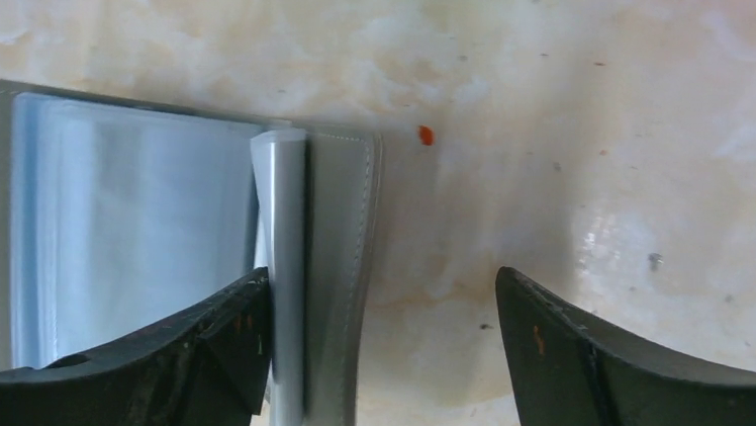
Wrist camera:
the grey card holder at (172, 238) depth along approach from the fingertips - 0.010 m
